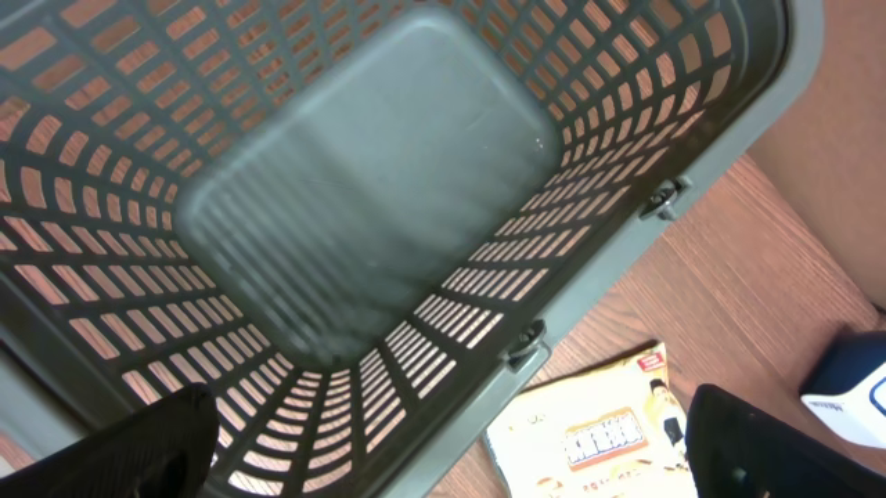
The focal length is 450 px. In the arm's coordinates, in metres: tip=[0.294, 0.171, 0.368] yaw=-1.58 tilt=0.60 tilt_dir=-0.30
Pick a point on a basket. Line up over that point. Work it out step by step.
Basket: at (339, 188)
Spot straight below the gripper: (373, 325)
Offset right in the image ≈ -0.036 m
Offset up in the image ≈ 0.135 m
Image right, in the arm's axes = (cos(yaw), sin(yaw)) = (cos(-1.58), sin(-1.58)) = (-0.009, -1.000)
Image up, in the arm's axes = (-sin(yaw), cos(yaw)) = (1.000, -0.009)
Move = offset right * image right + offset up * image up = -0.036 * (-0.009, -1.000) + 0.135 * (1.000, -0.009) = (0.135, 0.035) m
Goal = tip + move = (0.294, 0.171) + (0.135, 0.035) = (0.429, 0.206) m
Length of the move = sqrt(0.135^2 + 0.035^2) = 0.139 m
Lined up before moving (within 0.02 m)? 0.139 >= 0.02, so no
